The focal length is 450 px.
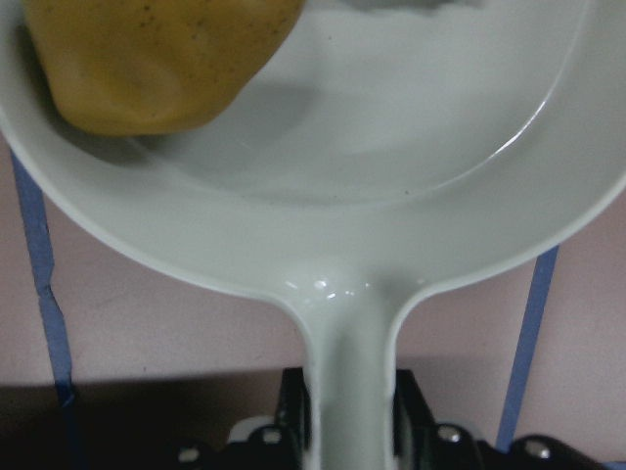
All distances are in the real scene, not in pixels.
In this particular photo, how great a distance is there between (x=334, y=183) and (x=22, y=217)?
0.137 meters

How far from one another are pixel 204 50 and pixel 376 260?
0.290 feet

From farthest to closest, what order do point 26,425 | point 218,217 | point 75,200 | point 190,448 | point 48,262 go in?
1. point 26,425
2. point 48,262
3. point 218,217
4. point 75,200
5. point 190,448

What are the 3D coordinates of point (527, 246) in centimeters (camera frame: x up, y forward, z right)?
(-0.4, 14.2, 6.6)

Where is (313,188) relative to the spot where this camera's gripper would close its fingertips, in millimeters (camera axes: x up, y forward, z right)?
(77, 30, -12)

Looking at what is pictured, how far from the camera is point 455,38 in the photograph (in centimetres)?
17.9

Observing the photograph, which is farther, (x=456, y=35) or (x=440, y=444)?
(x=456, y=35)

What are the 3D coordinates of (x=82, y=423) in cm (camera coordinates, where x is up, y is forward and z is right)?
(-9.9, 23.8, -12.2)

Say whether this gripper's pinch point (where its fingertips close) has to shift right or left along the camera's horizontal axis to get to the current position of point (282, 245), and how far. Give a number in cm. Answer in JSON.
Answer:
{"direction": "left", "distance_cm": 2.4}

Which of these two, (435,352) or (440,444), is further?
(435,352)

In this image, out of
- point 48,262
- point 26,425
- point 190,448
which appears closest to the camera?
point 190,448

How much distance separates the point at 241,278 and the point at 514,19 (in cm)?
14.3

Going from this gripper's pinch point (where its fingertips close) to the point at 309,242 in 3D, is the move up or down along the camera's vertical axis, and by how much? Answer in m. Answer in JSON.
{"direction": "up", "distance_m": 0.055}

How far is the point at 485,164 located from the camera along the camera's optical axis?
0.187 meters

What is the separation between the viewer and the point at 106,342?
223mm

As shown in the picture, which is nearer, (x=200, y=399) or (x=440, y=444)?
(x=440, y=444)

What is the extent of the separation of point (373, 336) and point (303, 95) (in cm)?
9.8

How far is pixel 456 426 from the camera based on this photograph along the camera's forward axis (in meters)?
0.117

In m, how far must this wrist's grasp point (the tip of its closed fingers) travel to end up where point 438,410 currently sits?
0.116

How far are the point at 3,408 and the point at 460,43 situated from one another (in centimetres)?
27.8

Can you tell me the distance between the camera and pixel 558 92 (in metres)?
0.177

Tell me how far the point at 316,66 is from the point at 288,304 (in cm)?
9.5

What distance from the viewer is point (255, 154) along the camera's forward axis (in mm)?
186

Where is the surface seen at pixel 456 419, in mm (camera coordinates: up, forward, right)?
(-104, 256, 79)

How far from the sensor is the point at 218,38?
0.384ft

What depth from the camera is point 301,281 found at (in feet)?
0.504

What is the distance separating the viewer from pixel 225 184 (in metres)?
0.186
